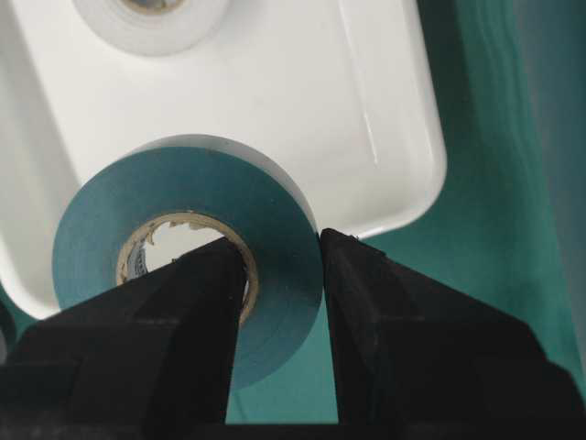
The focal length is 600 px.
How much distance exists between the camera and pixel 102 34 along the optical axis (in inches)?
10.92

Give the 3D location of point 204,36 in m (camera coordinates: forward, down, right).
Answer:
(0.284, -0.092, -0.041)

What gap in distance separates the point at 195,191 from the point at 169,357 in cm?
6.0

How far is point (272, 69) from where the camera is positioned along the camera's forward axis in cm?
31.0

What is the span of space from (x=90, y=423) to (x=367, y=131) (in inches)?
10.57

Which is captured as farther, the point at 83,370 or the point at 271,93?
the point at 271,93

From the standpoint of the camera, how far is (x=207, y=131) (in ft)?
1.03

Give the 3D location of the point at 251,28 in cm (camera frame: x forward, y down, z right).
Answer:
(30.3, -10.2, -2.0)

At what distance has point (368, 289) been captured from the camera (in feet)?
0.35

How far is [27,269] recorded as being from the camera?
282 millimetres

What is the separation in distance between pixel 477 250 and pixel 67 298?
265 millimetres

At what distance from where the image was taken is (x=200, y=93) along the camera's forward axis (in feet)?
1.01

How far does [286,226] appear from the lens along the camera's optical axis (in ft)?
0.47

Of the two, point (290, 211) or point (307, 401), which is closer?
point (290, 211)

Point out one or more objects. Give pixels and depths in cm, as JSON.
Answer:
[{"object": "teal roll", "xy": [183, 207], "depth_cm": 13.9}]

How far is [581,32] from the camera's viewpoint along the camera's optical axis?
32.4cm

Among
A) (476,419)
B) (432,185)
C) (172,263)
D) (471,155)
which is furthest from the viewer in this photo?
(471,155)

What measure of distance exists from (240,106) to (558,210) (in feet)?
0.65
